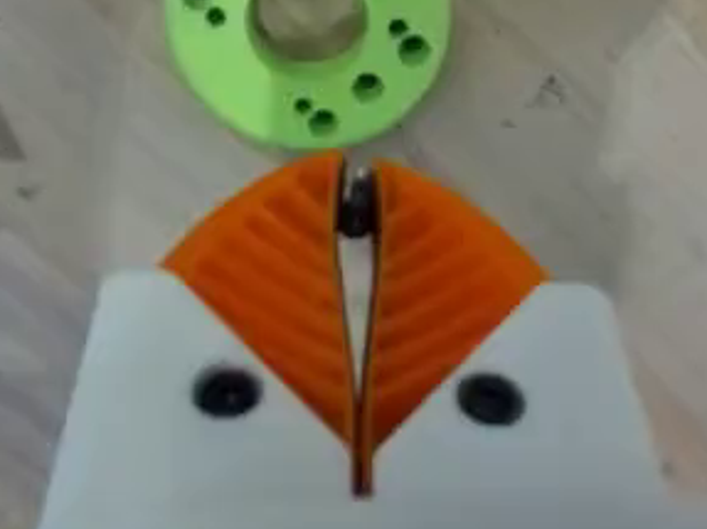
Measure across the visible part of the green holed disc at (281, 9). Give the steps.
Actual size ~ 8.8 cm
Opposite edges: (166, 9), (449, 9)
Apparent size = 449 - 166 = 283 px
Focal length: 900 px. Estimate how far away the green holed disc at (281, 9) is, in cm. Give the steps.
Depth = focal length * actual size / apparent size = 900 * 8.8 / 283 = 28.0 cm
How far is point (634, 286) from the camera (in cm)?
33.9
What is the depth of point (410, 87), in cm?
29.2
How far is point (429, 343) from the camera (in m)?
0.156
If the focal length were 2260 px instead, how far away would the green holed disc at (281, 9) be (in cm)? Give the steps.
Depth = focal length * actual size / apparent size = 2260 * 8.8 / 283 = 70.3 cm
